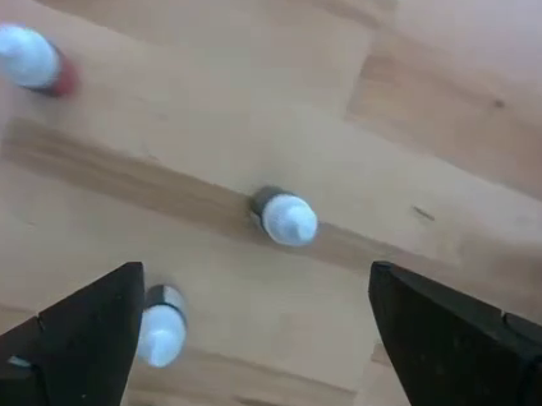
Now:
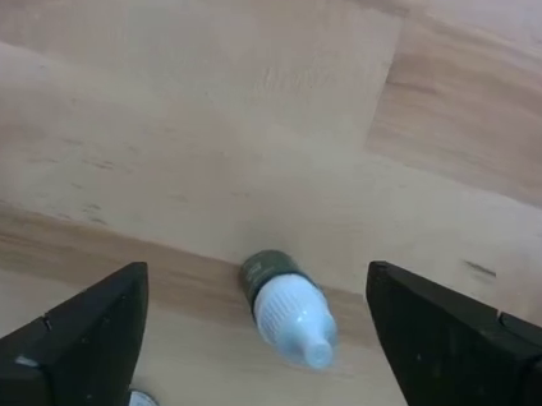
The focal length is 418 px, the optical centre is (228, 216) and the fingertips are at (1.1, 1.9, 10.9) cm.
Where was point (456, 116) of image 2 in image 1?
[410, 101]
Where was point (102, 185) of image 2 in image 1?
[157, 131]
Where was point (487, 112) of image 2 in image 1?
[432, 100]
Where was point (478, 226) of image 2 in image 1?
[423, 181]
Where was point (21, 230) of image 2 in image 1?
[94, 159]
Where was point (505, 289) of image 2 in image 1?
[441, 230]
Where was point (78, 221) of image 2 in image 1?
[138, 156]
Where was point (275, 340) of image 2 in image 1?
[276, 232]
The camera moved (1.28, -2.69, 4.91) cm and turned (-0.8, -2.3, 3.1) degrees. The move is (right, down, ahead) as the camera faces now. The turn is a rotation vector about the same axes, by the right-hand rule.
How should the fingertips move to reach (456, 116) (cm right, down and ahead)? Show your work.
Match in image 1: (410, 101)
Lens distortion: small
Without the rotation = (410, 101) rotated by (0.8, 2.3, -3.1) degrees = (424, 82)
Shift in y = 82 - 116 = -34 px
Pixels from centre = 82 - 216 = -134 px
Depth = (focal length * move down - pixels from centre * move ahead) / shift = (418 * (-2.69) - (-134) * 4.91) / (-34) = (-1124.42 - (-657.94)) / (-34) = -466.48 / (-34) = 13.7 cm
Right of the camera = (x - centre x) * depth / focal length = (456 - 228) * 13.7 / 418 = 7.5 cm
Down from the camera = (y - centre y) * depth / focal length = (116 - 216) * 13.7 / 418 = -3.3 cm
From the fingertips = (right, down, depth) - fingertips = (7.5, -3.3, 13.7) - (1.1, 1.9, 10.9) = (6.4, -5.2, 2.8) cm
Would closing now pinch that exact spot? no
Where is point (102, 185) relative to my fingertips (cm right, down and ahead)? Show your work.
Match in image 1: (157, 131)
Lens distortion: small
Without the rotation = (157, 131) rotated by (0.8, 2.3, -3.1) degrees = (169, 129)
Shift in x = 169 - 102 = 67 px
Pixels from centre = 169 - 228 = -59 px
Depth = (focal length * move right - pixels from centre * move ahead) / shift = (418 * 1.28 - (-59) * 4.91) / 67 = (535.04 - (-289.69)) / 67 = 824.73 / 67 = 12.3 cm
Right of the camera = (x - centre x) * depth / focal length = (102 - 228) * 12.3 / 418 = -3.7 cm
Down from the camera = (y - centre y) * depth / focal length = (185 - 216) * 12.3 / 418 = -0.9 cm
From the fingertips = (right, down, depth) - fingertips = (-3.7, -0.9, 12.3) - (1.1, 1.9, 10.9) = (-4.8, -2.8, 1.4) cm
Would closing now pinch that exact spot? no
